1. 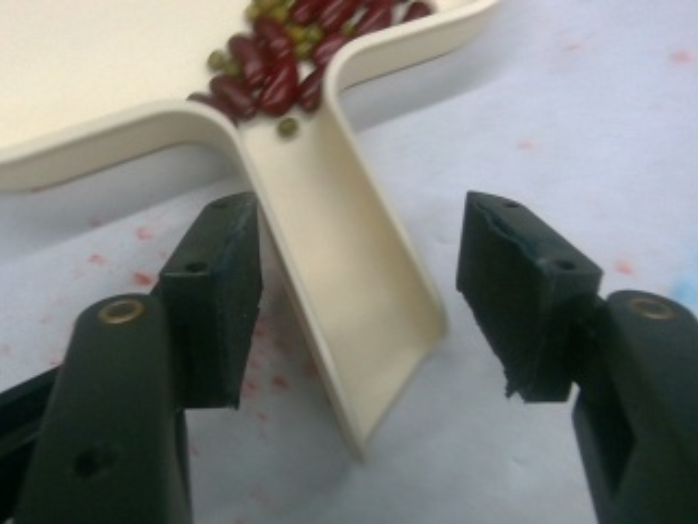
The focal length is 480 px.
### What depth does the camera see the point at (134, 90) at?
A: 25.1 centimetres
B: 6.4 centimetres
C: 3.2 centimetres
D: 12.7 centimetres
D: 12.7 centimetres

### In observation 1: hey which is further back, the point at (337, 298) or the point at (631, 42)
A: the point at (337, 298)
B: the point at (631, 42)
B: the point at (631, 42)

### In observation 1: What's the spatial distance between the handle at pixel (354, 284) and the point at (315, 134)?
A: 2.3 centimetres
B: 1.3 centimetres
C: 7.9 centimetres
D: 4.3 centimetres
D: 4.3 centimetres

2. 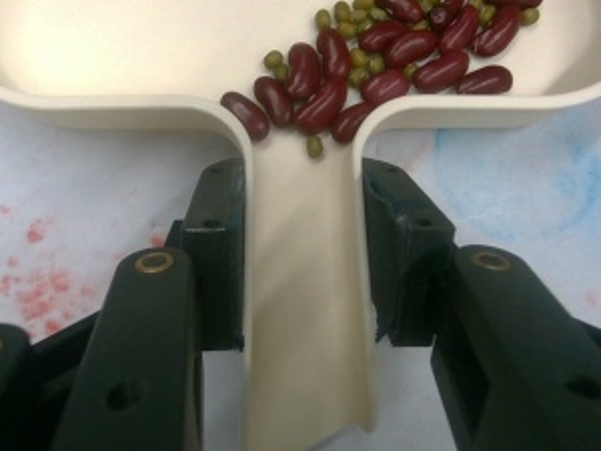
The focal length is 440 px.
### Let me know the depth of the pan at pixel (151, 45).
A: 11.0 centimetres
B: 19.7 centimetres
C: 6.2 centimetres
A: 11.0 centimetres

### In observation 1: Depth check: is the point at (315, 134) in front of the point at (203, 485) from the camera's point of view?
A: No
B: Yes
A: No

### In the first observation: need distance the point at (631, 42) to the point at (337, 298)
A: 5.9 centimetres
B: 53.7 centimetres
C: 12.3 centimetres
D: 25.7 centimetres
C: 12.3 centimetres

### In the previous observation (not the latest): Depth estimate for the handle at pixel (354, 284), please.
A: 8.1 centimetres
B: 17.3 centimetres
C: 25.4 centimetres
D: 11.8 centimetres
D: 11.8 centimetres

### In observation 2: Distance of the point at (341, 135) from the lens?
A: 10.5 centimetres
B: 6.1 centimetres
A: 10.5 centimetres

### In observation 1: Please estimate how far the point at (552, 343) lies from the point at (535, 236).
1.9 centimetres

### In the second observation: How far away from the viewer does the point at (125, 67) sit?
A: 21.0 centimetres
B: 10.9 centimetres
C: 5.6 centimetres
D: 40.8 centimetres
B: 10.9 centimetres

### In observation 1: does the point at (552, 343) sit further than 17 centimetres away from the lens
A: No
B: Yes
A: No

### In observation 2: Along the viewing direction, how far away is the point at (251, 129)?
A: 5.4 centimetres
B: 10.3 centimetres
B: 10.3 centimetres

